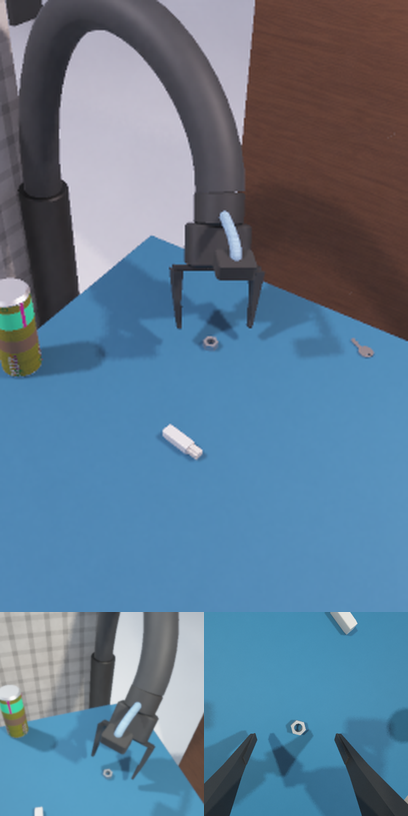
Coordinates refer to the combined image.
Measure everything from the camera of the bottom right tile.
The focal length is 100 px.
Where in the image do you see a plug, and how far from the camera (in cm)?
(344,621), 14.9 cm

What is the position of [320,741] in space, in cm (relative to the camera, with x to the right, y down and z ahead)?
(2.2, 4.4, 16.2)

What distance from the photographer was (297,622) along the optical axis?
0.487 feet

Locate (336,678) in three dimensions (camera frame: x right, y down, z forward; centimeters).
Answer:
(4.5, -5.5, 16.3)

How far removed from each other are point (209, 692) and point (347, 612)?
22.3 centimetres

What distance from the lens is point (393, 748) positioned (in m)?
0.186

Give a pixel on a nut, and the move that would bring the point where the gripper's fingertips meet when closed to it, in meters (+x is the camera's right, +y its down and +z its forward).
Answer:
[300, 731], offset (0.004, -0.002, 0.021)

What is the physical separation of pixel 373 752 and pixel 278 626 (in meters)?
0.245

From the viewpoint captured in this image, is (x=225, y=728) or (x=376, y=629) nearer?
(x=225, y=728)

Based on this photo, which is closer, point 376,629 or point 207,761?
point 207,761

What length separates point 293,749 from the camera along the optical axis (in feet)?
0.505

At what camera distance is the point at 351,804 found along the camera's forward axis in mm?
175

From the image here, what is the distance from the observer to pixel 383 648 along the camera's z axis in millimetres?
176

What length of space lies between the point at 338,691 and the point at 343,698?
1.4 cm

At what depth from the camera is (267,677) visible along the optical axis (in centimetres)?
14.3

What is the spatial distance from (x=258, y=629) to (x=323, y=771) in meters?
0.233

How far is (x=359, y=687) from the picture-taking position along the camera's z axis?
17.1 cm

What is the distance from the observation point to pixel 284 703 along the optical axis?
149 mm
